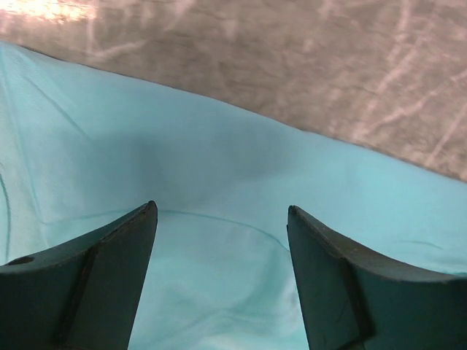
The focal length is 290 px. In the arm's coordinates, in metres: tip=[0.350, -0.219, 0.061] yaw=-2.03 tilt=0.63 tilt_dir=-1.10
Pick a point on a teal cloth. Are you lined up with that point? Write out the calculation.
Teal cloth: pixel (96, 144)
Going straight down, the gripper lands at: (196, 178)
Offset right in the image ≈ -0.057 m
Offset up in the image ≈ 0.029 m
Image right, in the arm's axes = (cos(yaw), sin(yaw)) = (cos(-2.03), sin(-2.03)) = (-0.443, -0.896)
Image up, in the arm's axes = (-sin(yaw), cos(yaw)) = (0.896, -0.443)
Move = offset right × image right + offset up × image up = -0.057 × (-0.443, -0.896) + 0.029 × (0.896, -0.443) = (0.051, 0.038) m
Target = tip + move = (0.350, -0.219) + (0.051, 0.038) = (0.401, -0.181) m
Length of the move = √(0.051² + 0.038²) = 0.064 m
Lined up (within 0.02 m)? 0.064 ≥ 0.02, so no
